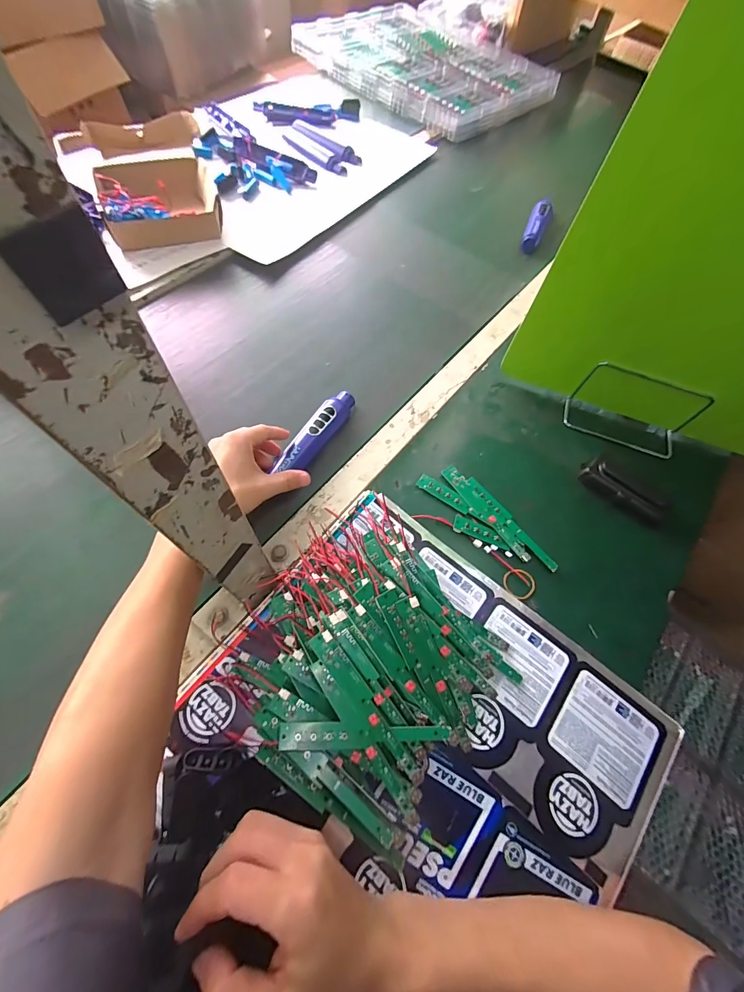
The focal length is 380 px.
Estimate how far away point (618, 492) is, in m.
0.456
